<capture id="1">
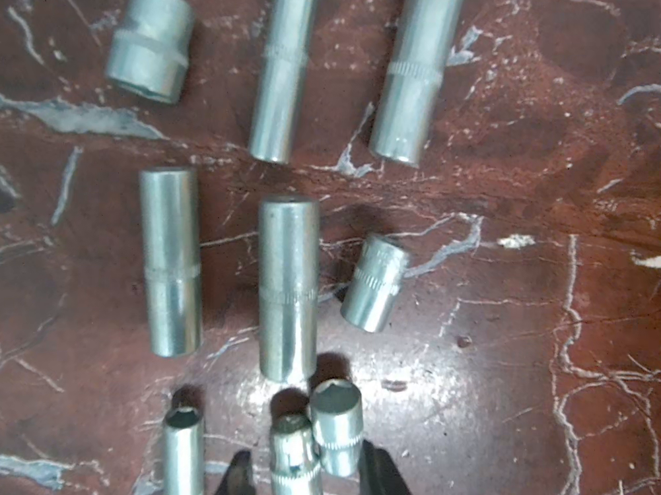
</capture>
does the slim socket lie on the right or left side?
left
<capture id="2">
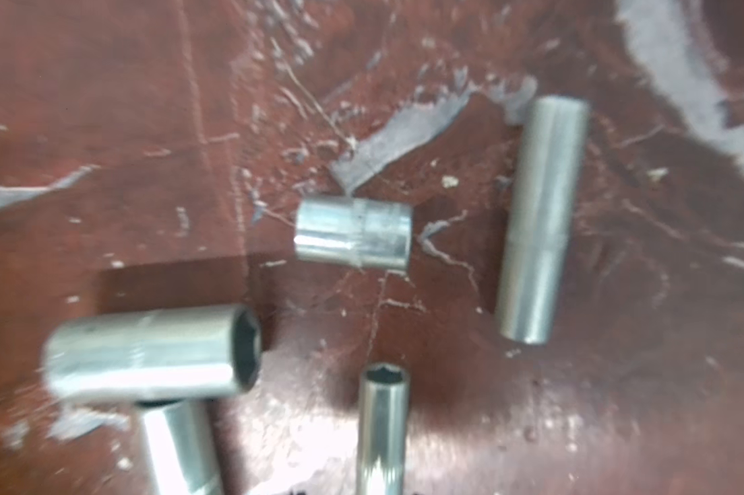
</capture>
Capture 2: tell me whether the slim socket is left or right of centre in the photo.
right
